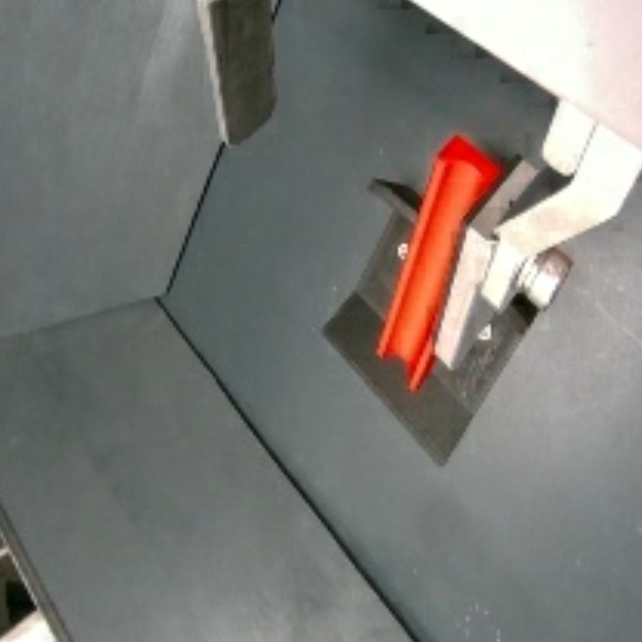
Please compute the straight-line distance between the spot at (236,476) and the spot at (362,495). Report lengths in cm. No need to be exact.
12 cm
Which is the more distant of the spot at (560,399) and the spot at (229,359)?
The spot at (229,359)
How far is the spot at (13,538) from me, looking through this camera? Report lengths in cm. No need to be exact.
43 cm
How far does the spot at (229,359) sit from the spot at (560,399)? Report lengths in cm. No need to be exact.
30 cm
